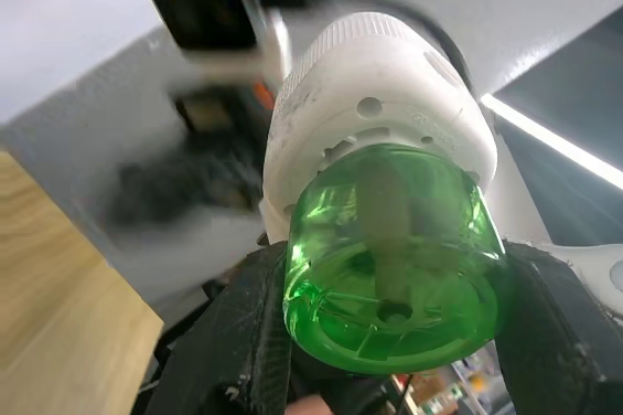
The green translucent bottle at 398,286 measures 3.9 cm across.
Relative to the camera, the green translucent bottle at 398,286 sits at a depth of 7.7 cm.
